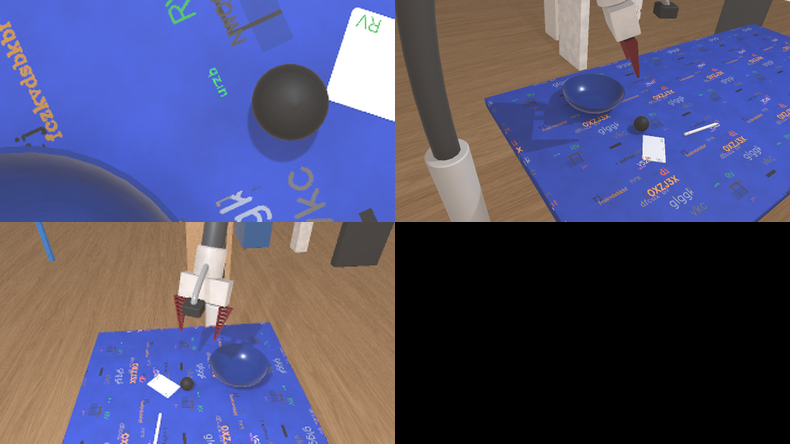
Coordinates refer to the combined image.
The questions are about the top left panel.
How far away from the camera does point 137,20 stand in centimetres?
28.3

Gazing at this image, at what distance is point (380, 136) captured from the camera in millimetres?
281

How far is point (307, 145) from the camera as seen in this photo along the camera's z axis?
28.4 cm

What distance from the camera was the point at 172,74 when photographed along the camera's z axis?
285mm

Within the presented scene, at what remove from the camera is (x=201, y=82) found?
28.4cm

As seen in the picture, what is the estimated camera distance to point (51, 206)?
0.945ft

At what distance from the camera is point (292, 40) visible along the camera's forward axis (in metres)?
0.279

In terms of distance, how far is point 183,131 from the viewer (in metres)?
0.287
